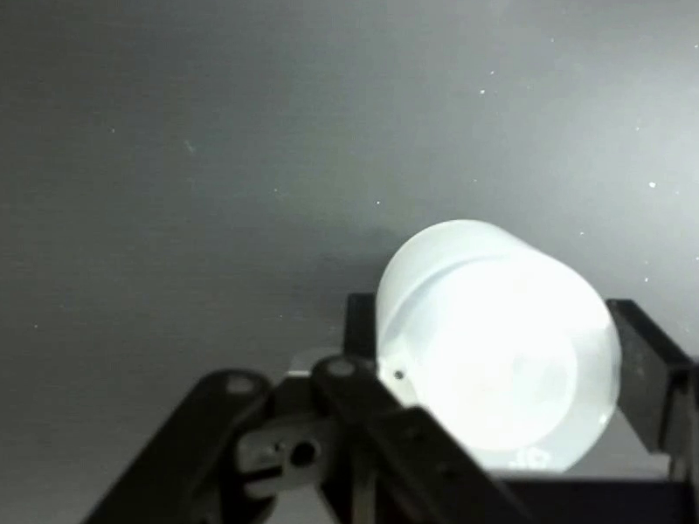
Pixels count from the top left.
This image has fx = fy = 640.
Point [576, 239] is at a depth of 0.407 metres.
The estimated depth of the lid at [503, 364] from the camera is 0.165 metres.
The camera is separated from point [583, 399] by 0.165 metres.
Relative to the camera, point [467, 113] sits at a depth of 0.406 metres.
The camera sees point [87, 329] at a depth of 0.452 metres.
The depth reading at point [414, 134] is 0.411 metres.
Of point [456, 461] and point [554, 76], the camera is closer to point [456, 461].
